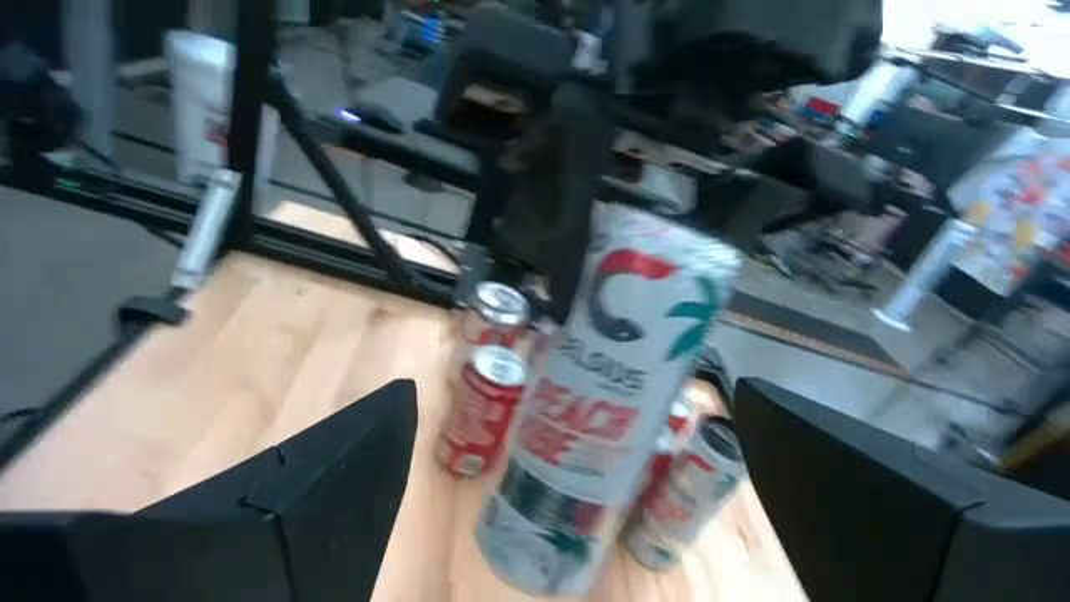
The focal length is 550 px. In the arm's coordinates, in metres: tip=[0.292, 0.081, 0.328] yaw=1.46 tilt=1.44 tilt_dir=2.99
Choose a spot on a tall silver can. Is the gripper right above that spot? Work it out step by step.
Tall silver can: pixel (594, 402)
Where the gripper would land: below the picture
Offset right in the picture ≈ 0.031 m
Offset up in the picture ≈ 0.072 m
Picture right, in the arm's axes = (cos(yaw), sin(yaw)) = (cos(1.46), sin(1.46)) = (0.111, 0.994)
Picture up, in the arm's axes = (-sin(yaw), cos(yaw)) = (-0.994, 0.111)
Move = offset right · picture right + offset up · picture up = 0.031 · (0.111, 0.994) + 0.072 · (-0.994, 0.111) = (-0.068, 0.039) m
Target = tip + move = (0.292, 0.081) + (-0.068, 0.039) = (0.224, 0.120) m
Length of the move = √((-0.068)² + 0.039²) = 0.078 m
Lined up (within 0.02 m)? 0.078 ≥ 0.02, so no
